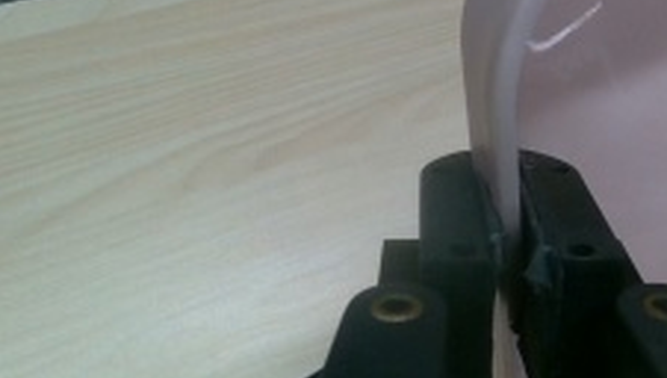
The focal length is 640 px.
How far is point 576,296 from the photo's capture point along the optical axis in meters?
0.075

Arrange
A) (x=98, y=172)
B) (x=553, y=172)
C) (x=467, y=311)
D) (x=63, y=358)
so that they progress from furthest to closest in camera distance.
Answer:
(x=98, y=172) → (x=63, y=358) → (x=553, y=172) → (x=467, y=311)

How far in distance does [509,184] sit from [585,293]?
22 mm

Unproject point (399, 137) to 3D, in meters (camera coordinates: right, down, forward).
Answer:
(0.034, -0.026, 0.313)

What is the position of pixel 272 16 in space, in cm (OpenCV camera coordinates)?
(-2.9, -8.8, 32.9)

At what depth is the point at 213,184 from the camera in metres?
0.307

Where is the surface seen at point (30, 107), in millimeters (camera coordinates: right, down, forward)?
(-137, -38, 315)

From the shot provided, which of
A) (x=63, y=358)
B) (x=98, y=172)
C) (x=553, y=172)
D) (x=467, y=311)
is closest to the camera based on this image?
(x=467, y=311)

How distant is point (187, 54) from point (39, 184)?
8.8 centimetres

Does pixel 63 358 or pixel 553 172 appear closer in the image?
pixel 553 172

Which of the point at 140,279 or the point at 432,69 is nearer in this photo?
the point at 140,279

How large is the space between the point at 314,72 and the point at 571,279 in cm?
25.9

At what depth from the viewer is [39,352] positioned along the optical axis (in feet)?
0.944

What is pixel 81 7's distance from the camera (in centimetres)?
32.8

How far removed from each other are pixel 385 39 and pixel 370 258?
113mm

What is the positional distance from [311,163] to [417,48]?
8.2 centimetres

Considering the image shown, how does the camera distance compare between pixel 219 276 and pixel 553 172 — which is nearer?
pixel 553 172

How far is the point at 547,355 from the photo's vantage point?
7.8 centimetres

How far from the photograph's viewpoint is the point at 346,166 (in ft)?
1.016

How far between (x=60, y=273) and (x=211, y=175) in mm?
75

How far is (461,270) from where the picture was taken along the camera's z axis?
0.078m

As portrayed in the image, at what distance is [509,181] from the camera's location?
0.091 meters

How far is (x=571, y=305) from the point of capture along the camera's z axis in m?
0.075
